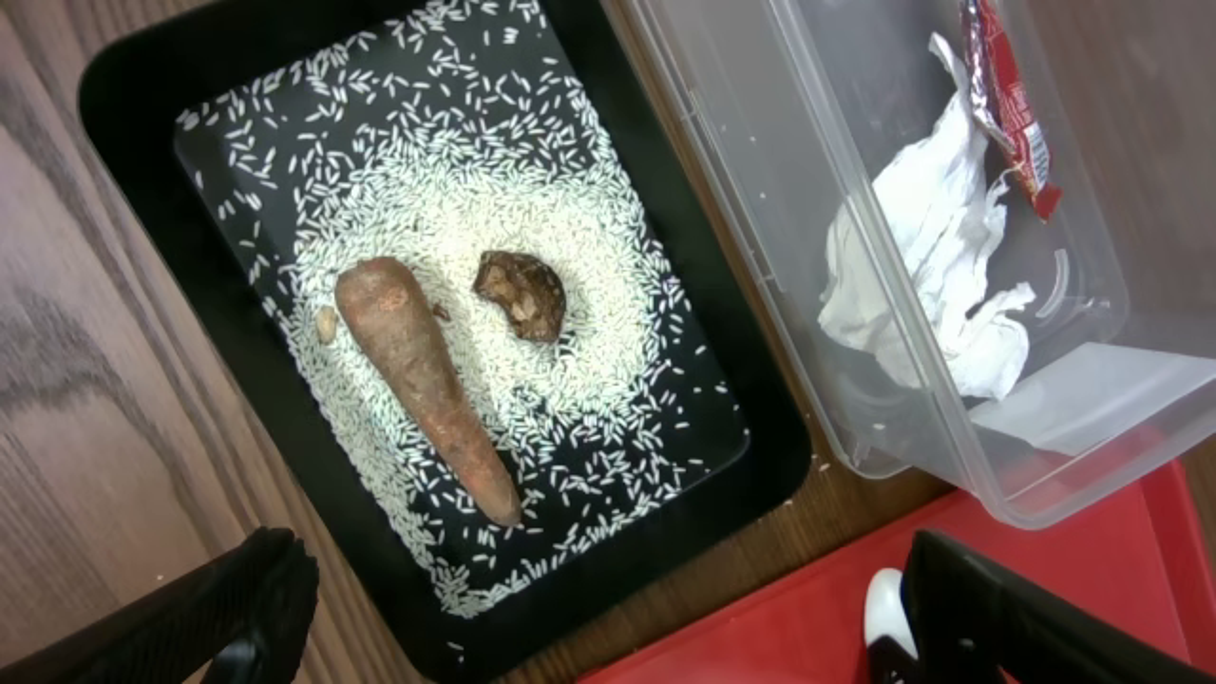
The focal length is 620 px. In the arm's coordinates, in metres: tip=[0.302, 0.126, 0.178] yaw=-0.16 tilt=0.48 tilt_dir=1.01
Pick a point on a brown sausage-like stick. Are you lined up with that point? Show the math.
Brown sausage-like stick: at (382, 301)
Spot straight below the gripper: (524, 409)
Gap right in the picture ≈ -0.056 m
Gap up in the picture ≈ 0.047 m
Picture right, in the arm's axes = (cos(yaw), sin(yaw)) = (cos(-0.16), sin(-0.16)) = (0.987, -0.159)
Picture up, in the arm's axes = (-sin(yaw), cos(yaw)) = (0.159, 0.987)
Move = gap right × picture right + gap up × picture up = -0.056 × (0.987, -0.159) + 0.047 × (0.159, 0.987) = (-0.048, 0.055) m
New position = tip + move = (0.302, 0.126) + (-0.048, 0.055) = (0.254, 0.181) m
Distance to move = √((-0.048)² + 0.055²) = 0.073 m
Lined up (within 0.02 m)? 0.073 ≥ 0.02, so no
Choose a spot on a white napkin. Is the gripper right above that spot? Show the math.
White napkin: at (939, 208)
Spot straight below the gripper: (524, 409)
Gap right in the picture ≈ 0.195 m
Gap up in the picture ≈ 0.097 m
Picture right, in the arm's axes = (cos(yaw), sin(yaw)) = (cos(-0.16), sin(-0.16)) = (0.987, -0.159)
Picture up, in the arm's axes = (-sin(yaw), cos(yaw)) = (0.159, 0.987)
Move = gap right × picture right + gap up × picture up = 0.195 × (0.987, -0.159) + 0.097 × (0.159, 0.987) = (0.208, 0.065) m
New position = tip + move = (0.302, 0.126) + (0.208, 0.065) = (0.510, 0.191) m
Distance to move = √(0.208² + 0.065²) = 0.218 m
Lined up (within 0.02 m)? 0.218 ≥ 0.02, so no
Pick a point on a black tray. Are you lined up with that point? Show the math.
Black tray: at (179, 63)
Spot straight below the gripper: (524, 409)
Gap right in the picture ≈ -0.131 m
Gap up in the picture ≈ 0.134 m
Picture right, in the arm's axes = (cos(yaw), sin(yaw)) = (cos(-0.16), sin(-0.16)) = (0.987, -0.159)
Picture up, in the arm's axes = (-sin(yaw), cos(yaw)) = (0.159, 0.987)
Move = gap right × picture right + gap up × picture up = -0.131 × (0.987, -0.159) + 0.134 × (0.159, 0.987) = (-0.108, 0.153) m
New position = tip + move = (0.302, 0.126) + (-0.108, 0.153) = (0.194, 0.279) m
Distance to move = √((-0.108)² + 0.153²) = 0.187 m
Lined up (within 0.02 m)? 0.187 ≥ 0.02, so no
